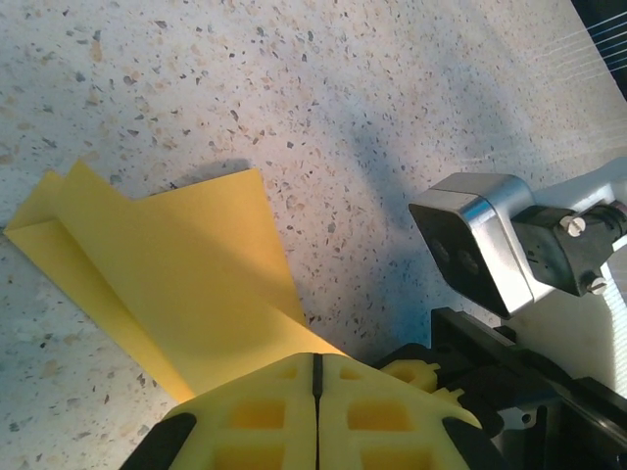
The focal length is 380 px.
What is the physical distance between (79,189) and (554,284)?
13.6 cm

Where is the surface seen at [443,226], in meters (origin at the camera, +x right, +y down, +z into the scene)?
(0.043, -0.003, 0.126)

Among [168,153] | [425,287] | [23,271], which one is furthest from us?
[425,287]

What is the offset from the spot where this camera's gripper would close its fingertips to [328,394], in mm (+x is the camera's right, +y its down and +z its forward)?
(2, -5, -23)

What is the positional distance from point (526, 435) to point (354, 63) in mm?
166

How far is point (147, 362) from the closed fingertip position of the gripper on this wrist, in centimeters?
5.4

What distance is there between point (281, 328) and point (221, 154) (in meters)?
0.067

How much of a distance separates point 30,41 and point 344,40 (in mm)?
126

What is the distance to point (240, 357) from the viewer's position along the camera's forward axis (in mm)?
130

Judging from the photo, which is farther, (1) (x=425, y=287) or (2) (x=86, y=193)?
(1) (x=425, y=287)

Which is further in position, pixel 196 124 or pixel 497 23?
pixel 497 23

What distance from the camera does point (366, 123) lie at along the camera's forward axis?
186mm

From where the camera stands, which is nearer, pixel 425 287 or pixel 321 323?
pixel 321 323

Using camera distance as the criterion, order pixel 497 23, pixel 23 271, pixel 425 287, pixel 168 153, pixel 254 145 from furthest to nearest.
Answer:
pixel 497 23 → pixel 425 287 → pixel 254 145 → pixel 168 153 → pixel 23 271

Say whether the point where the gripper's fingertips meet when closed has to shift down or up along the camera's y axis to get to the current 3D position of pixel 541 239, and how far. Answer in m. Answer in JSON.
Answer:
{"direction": "up", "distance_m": 0.033}

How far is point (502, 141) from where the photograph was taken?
0.932 ft

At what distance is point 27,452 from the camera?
0.307ft

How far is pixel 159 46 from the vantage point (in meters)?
0.122

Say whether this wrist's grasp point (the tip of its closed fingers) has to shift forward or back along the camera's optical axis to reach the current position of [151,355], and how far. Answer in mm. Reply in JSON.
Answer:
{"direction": "forward", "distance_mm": 20}

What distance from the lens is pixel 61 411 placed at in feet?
0.323

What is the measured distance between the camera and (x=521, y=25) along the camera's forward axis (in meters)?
0.330

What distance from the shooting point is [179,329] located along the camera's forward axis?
0.386ft

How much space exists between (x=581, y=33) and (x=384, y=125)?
0.432 meters

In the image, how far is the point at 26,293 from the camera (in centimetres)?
9.6

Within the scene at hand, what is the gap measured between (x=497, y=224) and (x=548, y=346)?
59 mm

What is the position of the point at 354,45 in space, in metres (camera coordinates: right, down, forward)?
(0.020, -0.092, 0.184)

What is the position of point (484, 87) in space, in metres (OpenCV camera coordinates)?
(0.123, -0.106, 0.272)
